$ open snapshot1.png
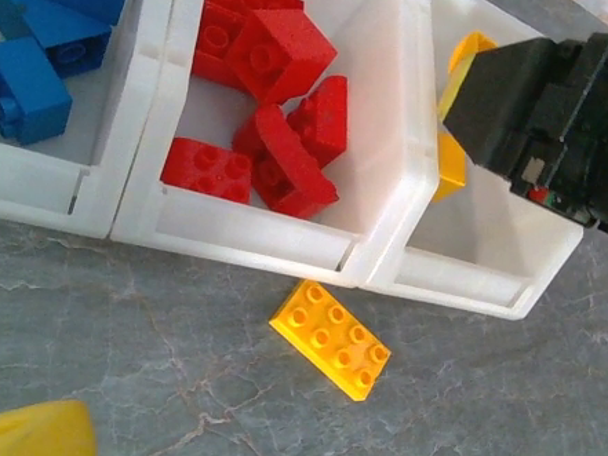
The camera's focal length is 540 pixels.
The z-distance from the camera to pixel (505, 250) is 337 mm.
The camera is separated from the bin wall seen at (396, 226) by 258 mm.
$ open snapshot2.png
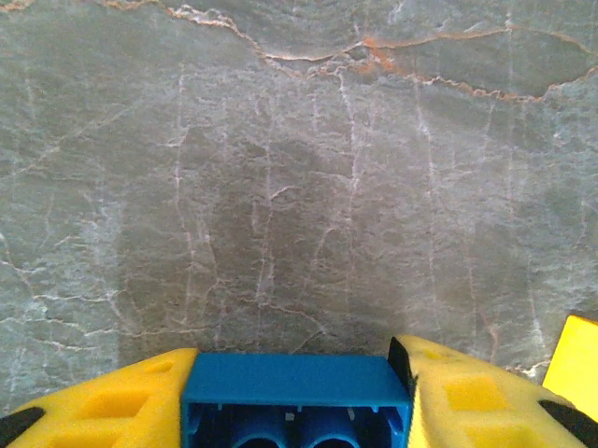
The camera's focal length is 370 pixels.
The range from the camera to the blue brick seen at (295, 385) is 75 mm.
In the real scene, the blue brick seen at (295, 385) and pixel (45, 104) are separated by 85 mm, point to point.
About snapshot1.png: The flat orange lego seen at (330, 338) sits 280 mm from the camera.
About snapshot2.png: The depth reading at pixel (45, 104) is 84 mm.
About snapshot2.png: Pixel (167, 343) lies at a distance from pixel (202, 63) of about 70 mm.
